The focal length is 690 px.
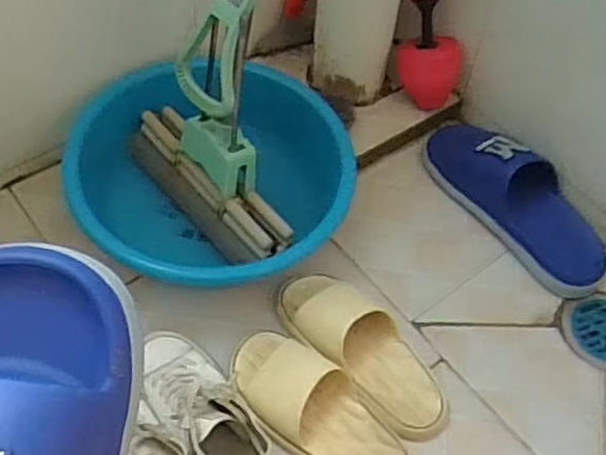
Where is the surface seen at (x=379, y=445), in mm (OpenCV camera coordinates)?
(83, 237, 755)

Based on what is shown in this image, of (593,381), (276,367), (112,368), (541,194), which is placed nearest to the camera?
(112,368)

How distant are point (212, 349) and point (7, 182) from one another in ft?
1.181

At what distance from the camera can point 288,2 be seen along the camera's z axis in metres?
1.056

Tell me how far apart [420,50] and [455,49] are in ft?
0.160

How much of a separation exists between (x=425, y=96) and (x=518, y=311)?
34.0 cm

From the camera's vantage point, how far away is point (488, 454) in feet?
2.550

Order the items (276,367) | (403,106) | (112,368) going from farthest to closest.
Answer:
(403,106), (276,367), (112,368)

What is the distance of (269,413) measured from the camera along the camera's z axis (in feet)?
2.435

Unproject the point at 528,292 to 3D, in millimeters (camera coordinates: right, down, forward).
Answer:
(303, 87, 930)

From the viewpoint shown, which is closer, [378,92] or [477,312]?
[477,312]

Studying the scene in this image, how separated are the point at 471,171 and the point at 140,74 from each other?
18.41 inches

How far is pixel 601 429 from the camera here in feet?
2.687

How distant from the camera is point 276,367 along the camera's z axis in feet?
2.550

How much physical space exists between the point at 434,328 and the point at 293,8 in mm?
529

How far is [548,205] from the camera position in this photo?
948 millimetres

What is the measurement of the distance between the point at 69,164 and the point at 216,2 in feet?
0.903

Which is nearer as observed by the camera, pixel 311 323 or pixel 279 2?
pixel 311 323

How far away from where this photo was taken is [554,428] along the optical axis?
31.88 inches

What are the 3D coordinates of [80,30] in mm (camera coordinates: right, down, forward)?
(-287, -254, 899)

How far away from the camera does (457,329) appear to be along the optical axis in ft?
2.838

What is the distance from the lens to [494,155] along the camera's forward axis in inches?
37.24

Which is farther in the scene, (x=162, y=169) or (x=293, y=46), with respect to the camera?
(x=293, y=46)
